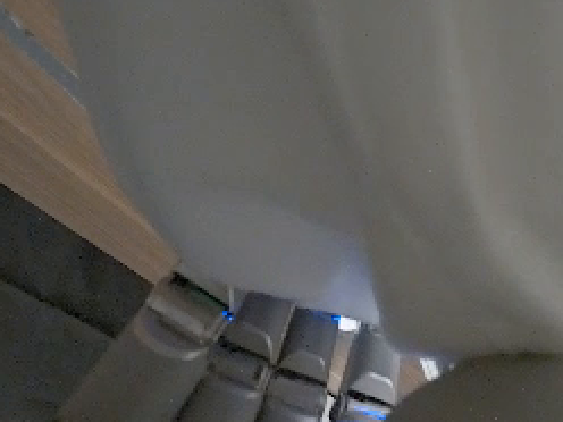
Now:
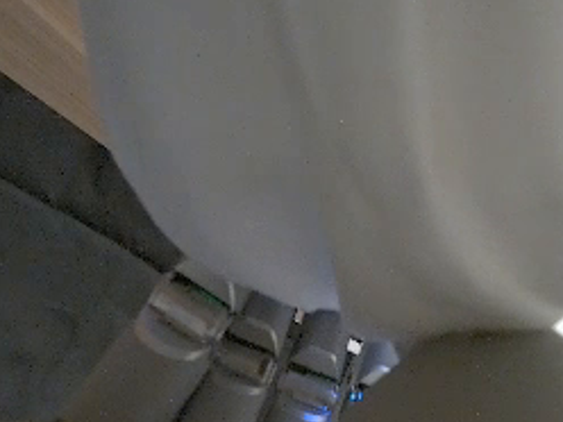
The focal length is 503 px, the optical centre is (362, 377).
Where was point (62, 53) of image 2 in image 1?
[58, 174]
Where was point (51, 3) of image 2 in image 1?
[48, 137]
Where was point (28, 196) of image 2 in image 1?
[18, 291]
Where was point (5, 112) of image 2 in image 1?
[2, 215]
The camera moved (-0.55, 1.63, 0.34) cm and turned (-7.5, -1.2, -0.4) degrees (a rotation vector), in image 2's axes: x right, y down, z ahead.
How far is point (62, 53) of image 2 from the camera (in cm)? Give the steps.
In image 1: (58, 174)
Lens distortion: small, but non-square pixels can throw off triangulation
Estimated depth ≈ 27.9 cm
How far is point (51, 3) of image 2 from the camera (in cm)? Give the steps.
In image 1: (48, 137)
Lens distortion: small, but non-square pixels can throw off triangulation
Estimated depth ≈ 22.8 cm
